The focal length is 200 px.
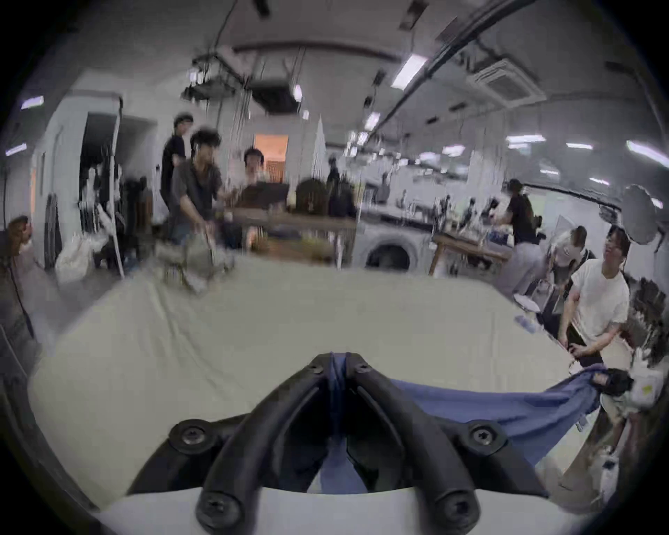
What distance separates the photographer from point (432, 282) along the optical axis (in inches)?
40.18

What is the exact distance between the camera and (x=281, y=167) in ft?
17.767

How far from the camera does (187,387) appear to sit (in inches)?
11.07

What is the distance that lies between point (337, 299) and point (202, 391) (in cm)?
53.5

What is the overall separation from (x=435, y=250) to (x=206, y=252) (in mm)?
1541

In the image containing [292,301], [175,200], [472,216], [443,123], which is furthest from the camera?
[443,123]

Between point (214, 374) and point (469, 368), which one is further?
point (469, 368)

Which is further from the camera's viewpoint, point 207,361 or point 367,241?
point 367,241

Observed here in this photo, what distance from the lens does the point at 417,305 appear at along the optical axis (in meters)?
0.766

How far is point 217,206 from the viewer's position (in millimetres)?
1234

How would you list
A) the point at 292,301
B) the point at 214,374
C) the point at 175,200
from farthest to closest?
the point at 175,200 → the point at 292,301 → the point at 214,374

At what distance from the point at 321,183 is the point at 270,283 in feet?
2.739

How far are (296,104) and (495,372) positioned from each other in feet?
21.403

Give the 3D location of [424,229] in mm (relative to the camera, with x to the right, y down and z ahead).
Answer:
(661, -286, 1360)

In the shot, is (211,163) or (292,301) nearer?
(292,301)

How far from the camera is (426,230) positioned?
1362 millimetres

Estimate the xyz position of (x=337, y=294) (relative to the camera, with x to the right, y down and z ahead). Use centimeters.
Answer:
(0.9, 10.0, 76.4)

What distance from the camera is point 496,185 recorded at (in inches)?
185.12

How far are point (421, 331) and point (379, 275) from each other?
451 mm

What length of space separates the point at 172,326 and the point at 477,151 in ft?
25.456

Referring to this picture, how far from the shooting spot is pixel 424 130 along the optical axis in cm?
653.2

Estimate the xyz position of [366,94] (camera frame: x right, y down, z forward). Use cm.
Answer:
(117.3, -655.7, 554.8)

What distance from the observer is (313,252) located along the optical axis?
1598mm
